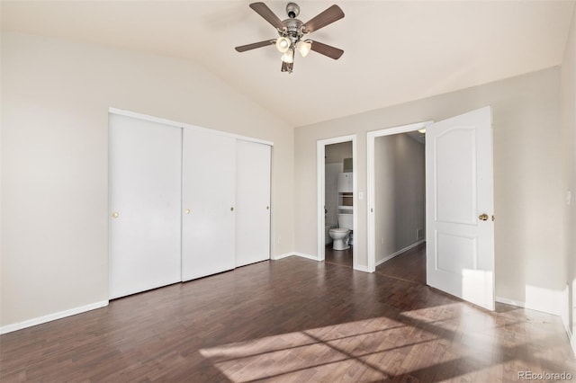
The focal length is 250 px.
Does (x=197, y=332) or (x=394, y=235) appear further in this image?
(x=394, y=235)

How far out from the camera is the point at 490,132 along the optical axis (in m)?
2.62

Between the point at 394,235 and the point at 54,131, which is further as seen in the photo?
the point at 394,235

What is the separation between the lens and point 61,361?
1.84 metres

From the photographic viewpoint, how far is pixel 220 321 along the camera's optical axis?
2414 millimetres

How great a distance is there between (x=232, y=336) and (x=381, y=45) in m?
3.21

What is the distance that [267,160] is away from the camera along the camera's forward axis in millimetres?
4609

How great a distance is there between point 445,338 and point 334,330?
2.99ft

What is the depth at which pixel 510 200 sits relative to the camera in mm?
2754

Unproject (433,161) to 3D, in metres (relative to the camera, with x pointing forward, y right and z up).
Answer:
(3.20, 1.85, 0.38)

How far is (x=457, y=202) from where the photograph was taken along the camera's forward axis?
292cm

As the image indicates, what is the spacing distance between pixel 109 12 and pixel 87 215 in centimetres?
197

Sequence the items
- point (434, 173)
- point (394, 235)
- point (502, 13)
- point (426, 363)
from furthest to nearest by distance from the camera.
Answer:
point (394, 235)
point (434, 173)
point (502, 13)
point (426, 363)

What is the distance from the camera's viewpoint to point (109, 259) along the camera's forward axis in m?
2.83

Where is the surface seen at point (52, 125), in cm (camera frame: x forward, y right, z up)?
(244, -229, 64)

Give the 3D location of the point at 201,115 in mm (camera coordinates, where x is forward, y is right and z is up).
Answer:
(3605, -1247, 1092)

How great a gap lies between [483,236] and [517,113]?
139 cm

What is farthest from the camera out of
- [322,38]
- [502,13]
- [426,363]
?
[322,38]

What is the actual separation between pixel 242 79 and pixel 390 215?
343 cm

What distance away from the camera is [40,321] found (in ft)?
7.77

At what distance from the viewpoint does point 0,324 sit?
2193 millimetres

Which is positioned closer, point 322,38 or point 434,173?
point 322,38

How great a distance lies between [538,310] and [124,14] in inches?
198
